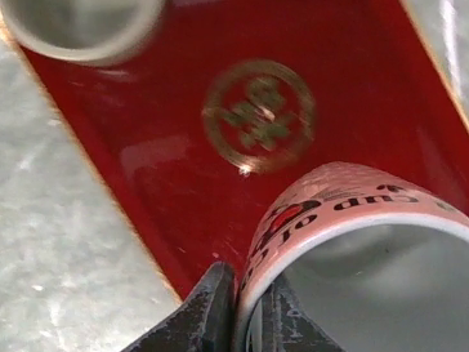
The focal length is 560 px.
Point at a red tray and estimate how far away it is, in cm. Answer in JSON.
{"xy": [201, 128], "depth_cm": 27.8}
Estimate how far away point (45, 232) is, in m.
0.28
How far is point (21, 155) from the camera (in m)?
0.27
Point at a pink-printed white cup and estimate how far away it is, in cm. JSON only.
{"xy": [410, 286], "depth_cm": 17.7}
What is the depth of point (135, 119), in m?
0.27
